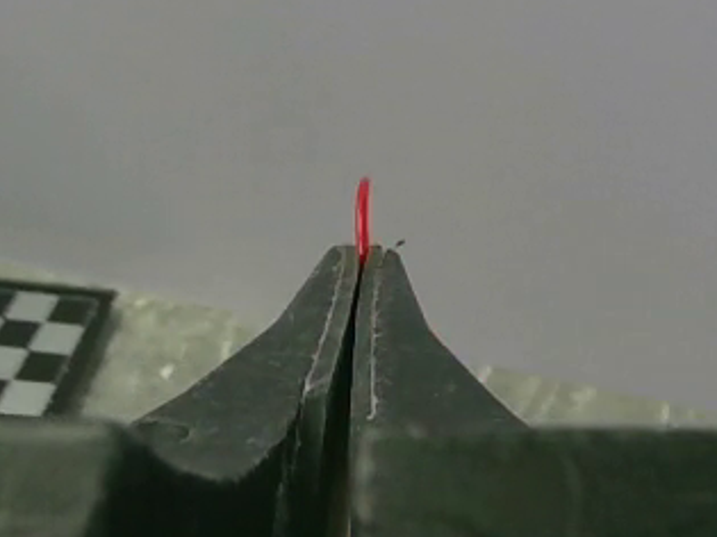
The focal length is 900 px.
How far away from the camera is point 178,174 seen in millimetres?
794

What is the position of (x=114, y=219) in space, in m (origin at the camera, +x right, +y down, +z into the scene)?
(-0.227, -0.047, 0.843)

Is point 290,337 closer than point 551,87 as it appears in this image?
Yes

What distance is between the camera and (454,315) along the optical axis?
2.665ft

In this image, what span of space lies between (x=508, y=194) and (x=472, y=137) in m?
0.058

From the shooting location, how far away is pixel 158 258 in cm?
85.7

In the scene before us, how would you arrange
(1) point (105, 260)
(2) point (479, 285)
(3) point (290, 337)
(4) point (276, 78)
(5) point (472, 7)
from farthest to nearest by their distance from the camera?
(1) point (105, 260) > (2) point (479, 285) > (4) point (276, 78) > (5) point (472, 7) > (3) point (290, 337)

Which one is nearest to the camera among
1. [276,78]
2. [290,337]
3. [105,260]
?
[290,337]

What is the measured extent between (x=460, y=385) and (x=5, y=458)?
62mm

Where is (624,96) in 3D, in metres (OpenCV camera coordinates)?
(0.199, -0.128, 0.651)

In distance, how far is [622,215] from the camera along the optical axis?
71.1 centimetres

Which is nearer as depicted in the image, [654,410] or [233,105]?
[233,105]

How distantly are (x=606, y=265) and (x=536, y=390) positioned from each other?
14.0 centimetres

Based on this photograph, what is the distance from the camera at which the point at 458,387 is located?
91 millimetres

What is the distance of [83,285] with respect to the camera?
2.914 ft

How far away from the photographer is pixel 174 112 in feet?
2.481

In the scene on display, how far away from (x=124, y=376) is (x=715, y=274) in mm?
506

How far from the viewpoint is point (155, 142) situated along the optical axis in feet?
2.556

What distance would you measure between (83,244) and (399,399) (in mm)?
828

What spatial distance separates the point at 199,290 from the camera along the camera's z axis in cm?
86.9

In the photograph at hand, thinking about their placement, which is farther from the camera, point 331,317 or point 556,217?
point 556,217

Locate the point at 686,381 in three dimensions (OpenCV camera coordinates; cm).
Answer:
(29.0, 9.9, 79.4)

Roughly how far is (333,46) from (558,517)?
678mm
